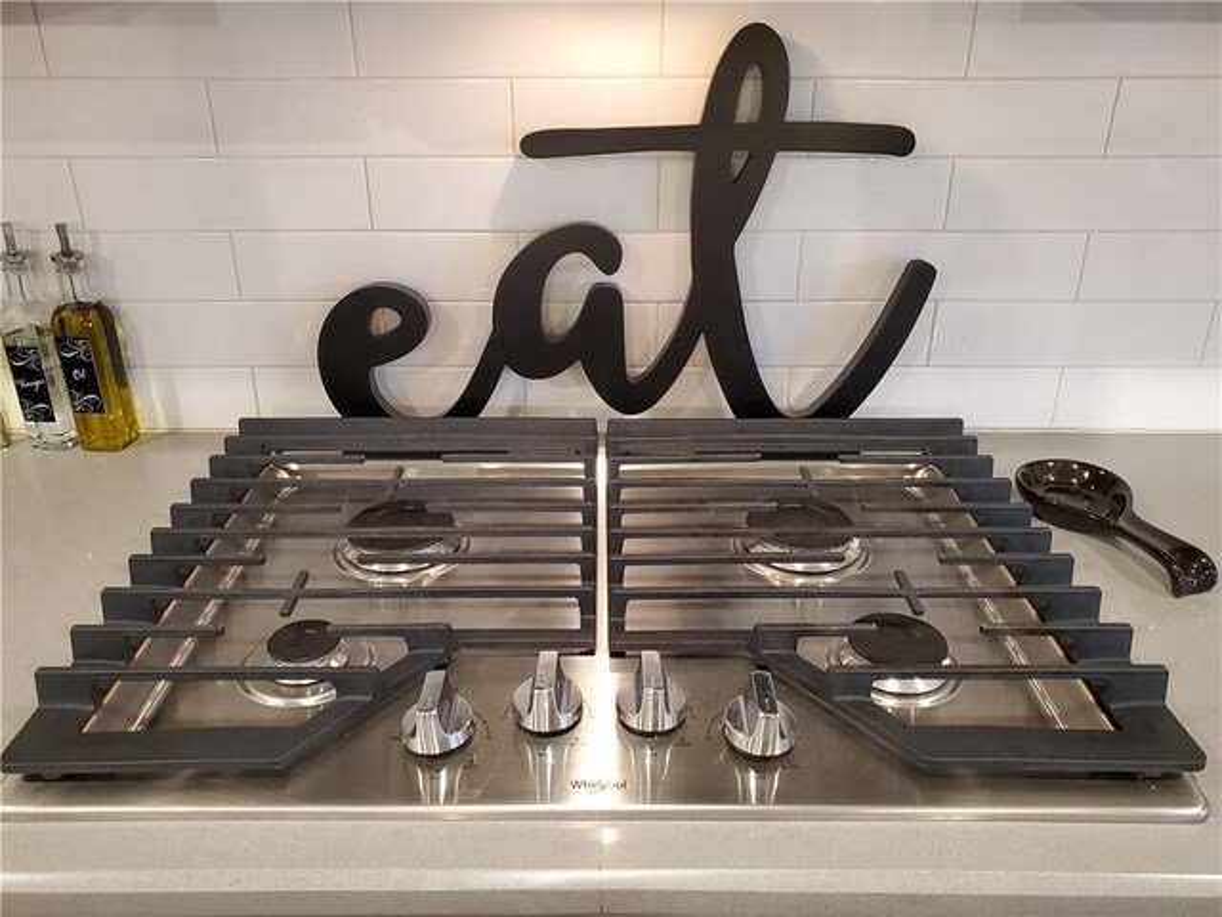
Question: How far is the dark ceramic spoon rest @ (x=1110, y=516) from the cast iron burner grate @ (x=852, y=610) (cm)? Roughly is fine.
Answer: 27

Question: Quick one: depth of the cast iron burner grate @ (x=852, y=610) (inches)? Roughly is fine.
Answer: 51

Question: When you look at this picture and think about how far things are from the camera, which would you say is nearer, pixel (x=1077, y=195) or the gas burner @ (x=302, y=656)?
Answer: gas burner @ (x=302, y=656)

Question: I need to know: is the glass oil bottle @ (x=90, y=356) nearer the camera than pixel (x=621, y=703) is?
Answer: no

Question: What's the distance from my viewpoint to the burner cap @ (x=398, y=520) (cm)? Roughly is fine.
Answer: 137

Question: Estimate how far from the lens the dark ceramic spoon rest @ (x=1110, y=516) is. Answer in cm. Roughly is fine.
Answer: 140

